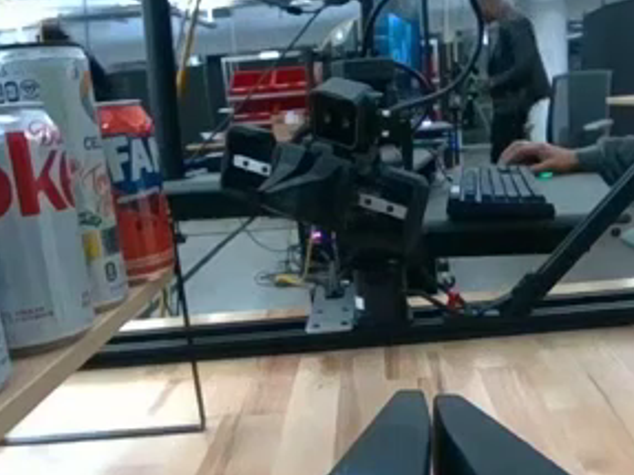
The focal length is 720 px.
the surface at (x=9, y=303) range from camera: 36 cm
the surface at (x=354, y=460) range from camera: 8 cm
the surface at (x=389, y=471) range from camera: 7 cm
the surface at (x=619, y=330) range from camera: 72 cm
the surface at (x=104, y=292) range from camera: 44 cm
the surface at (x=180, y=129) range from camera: 129 cm
